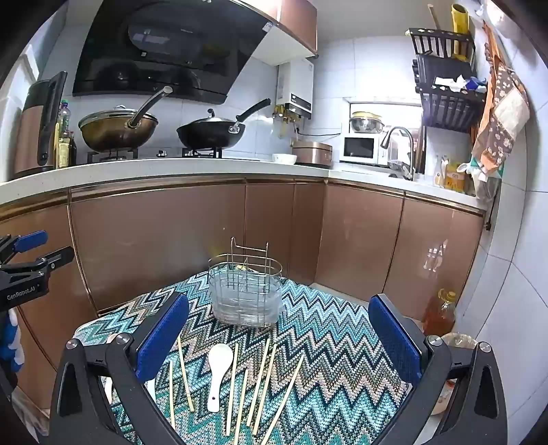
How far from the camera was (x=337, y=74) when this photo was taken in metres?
1.45

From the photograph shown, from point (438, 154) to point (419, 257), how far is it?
0.84 metres

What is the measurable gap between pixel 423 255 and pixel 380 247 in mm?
250

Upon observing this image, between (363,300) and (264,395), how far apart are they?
105.7cm

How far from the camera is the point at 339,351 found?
35.2 centimetres

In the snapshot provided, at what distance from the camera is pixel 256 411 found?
22.3 cm

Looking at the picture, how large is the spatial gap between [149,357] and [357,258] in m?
1.19

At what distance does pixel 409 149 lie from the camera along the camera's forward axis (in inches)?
47.59

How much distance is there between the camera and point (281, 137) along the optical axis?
1610mm

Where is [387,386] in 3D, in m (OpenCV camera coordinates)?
(0.182, 0.258, 0.250)

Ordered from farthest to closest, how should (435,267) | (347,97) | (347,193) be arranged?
(347,97), (347,193), (435,267)

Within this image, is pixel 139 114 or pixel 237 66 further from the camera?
pixel 237 66

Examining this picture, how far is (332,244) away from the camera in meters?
1.23

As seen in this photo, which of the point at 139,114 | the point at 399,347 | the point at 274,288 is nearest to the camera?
the point at 399,347

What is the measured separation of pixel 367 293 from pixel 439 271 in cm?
45.1

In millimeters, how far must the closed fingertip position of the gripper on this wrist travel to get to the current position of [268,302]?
285

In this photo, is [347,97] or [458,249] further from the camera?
[347,97]

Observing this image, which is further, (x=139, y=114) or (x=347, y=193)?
(x=347, y=193)

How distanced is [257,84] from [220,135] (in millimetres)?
852

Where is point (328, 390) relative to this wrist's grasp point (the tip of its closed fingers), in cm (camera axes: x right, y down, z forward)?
(7.8, 21.5, 13.4)

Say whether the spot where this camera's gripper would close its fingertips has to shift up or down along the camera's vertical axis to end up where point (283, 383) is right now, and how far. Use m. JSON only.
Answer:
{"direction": "down", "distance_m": 0.207}

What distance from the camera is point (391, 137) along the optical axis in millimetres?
1280

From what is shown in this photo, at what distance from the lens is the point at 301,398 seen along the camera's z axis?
250mm

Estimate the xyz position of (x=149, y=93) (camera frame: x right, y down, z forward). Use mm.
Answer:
(-643, -696, 731)

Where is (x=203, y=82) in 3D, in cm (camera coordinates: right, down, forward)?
(-40.6, -81.6, 87.3)

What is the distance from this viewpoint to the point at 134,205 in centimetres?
43.9

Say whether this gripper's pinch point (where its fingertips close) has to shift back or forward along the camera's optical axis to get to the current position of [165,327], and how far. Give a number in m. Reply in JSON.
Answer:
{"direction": "back", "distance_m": 0.048}
